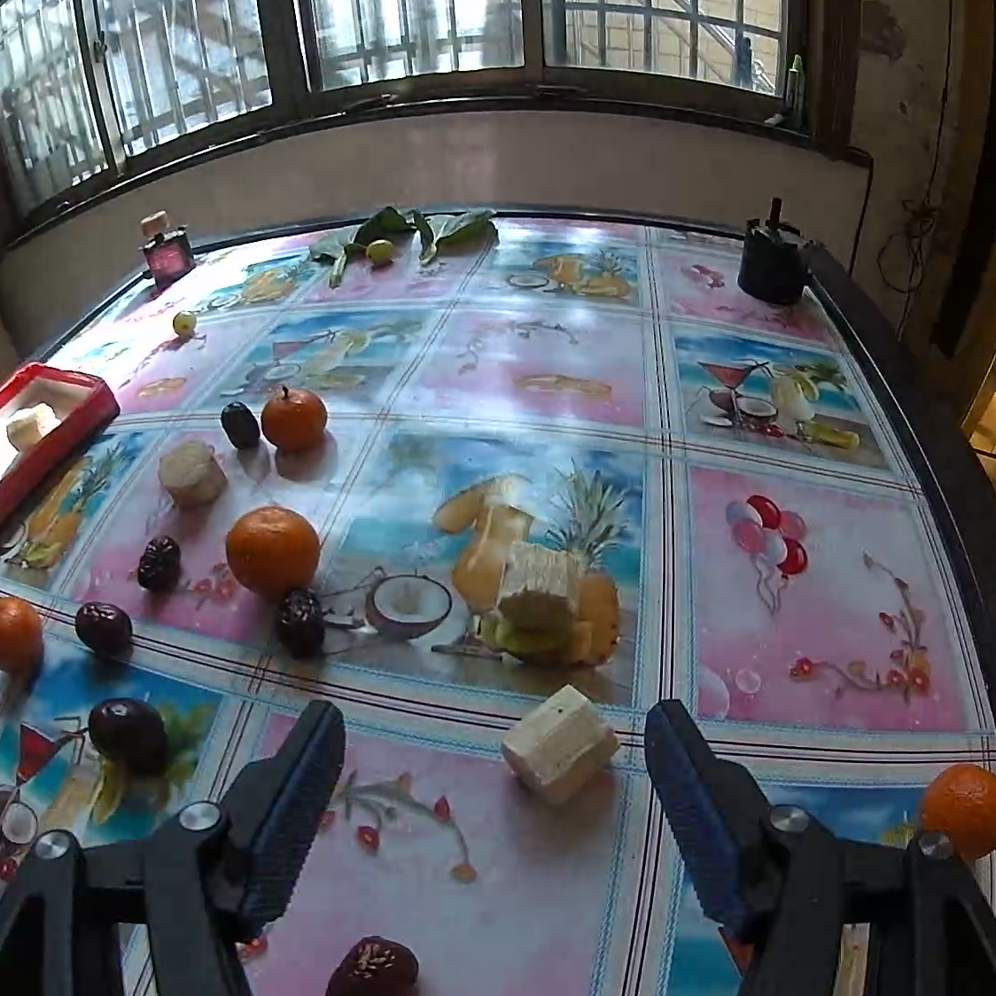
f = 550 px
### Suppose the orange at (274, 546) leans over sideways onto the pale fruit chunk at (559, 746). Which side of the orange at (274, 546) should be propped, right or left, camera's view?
Right.

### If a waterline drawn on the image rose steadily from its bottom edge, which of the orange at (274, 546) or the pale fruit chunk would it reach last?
The orange.

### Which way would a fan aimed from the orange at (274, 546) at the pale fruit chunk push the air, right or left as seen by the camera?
Right.

